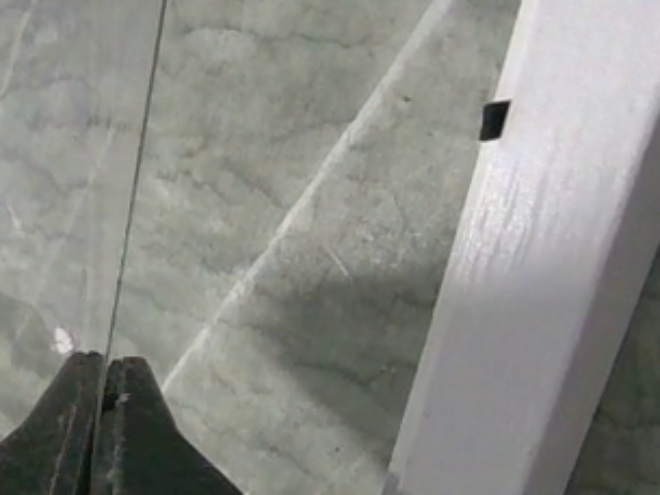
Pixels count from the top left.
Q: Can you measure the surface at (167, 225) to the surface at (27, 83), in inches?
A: 1.9
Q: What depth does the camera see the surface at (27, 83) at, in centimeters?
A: 18.7
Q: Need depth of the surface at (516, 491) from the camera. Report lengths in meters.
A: 0.119
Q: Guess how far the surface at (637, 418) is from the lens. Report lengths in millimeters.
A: 120
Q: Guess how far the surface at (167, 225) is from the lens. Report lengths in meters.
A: 0.167
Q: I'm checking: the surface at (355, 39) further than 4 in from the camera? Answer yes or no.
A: yes
